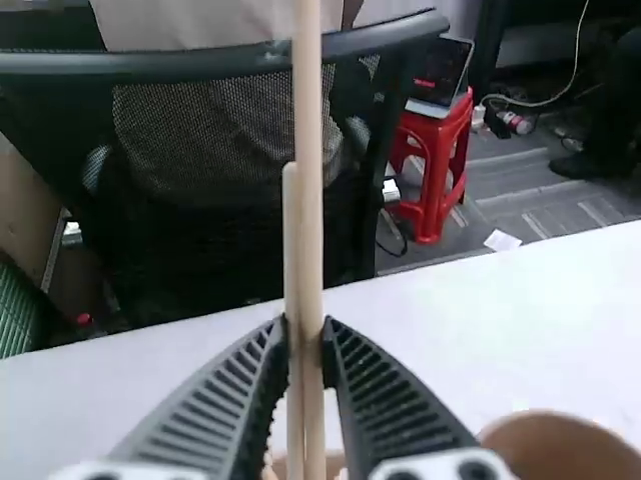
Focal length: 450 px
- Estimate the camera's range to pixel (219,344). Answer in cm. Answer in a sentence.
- The camera is separated from pixel (219,344) by 39.7 centimeters.
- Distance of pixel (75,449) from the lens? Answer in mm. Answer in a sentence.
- The distance between the lens and pixel (75,449) is 343 millimeters.
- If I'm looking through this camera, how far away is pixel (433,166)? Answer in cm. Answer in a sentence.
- Seen from the camera, pixel (433,166) lies at a depth of 126.6 centimeters.
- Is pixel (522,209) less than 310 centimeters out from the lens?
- Yep
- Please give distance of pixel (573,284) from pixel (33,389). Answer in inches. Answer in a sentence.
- distance from pixel (573,284) to pixel (33,389) is roughly 18.8 inches
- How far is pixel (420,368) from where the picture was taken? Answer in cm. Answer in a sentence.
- The range from the camera to pixel (420,368) is 36.6 centimeters.
